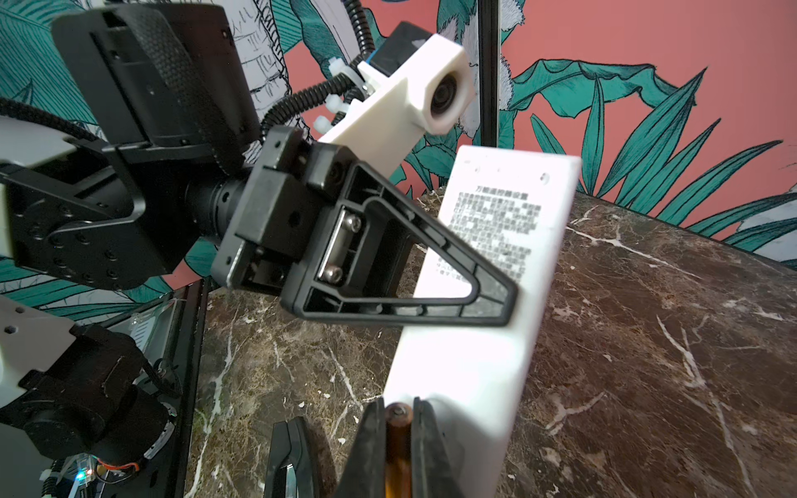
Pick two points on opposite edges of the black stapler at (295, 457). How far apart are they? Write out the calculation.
True size ≈ 4.6 cm
Edge pixels: (268, 457), (316, 457)
Size in pixels = 316 - 268 = 48 px
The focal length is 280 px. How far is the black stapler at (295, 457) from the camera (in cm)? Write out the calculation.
Distance = focal length * true size / size in pixels = 280 * 4.6 / 48 = 26.8 cm
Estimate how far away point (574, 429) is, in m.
0.259
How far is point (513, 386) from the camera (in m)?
0.096
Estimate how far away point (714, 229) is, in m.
0.411
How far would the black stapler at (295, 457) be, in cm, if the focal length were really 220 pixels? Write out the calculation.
Distance = focal length * true size / size in pixels = 220 * 4.6 / 48 = 21.1 cm
